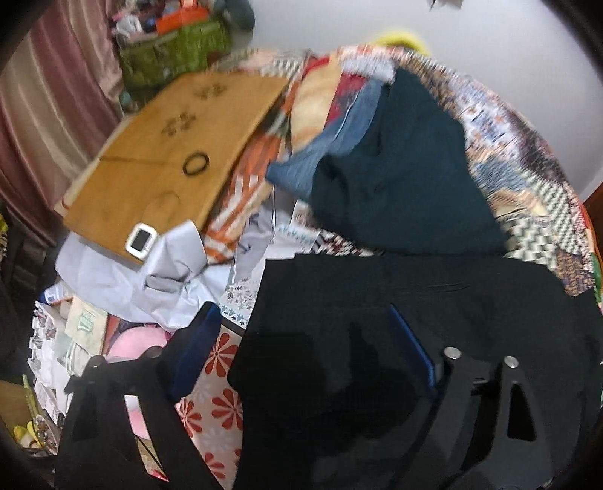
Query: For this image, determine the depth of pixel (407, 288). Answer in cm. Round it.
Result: I'd estimate 19 cm.
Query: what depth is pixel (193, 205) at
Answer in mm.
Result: Roughly 282 mm.
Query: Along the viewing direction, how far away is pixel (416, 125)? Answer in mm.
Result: Maybe 286 mm.
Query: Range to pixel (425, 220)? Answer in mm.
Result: Maybe 235 mm.
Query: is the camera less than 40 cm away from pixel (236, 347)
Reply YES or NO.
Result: YES
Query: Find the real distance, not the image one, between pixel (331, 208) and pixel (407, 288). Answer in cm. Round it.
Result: Approximately 11 cm.
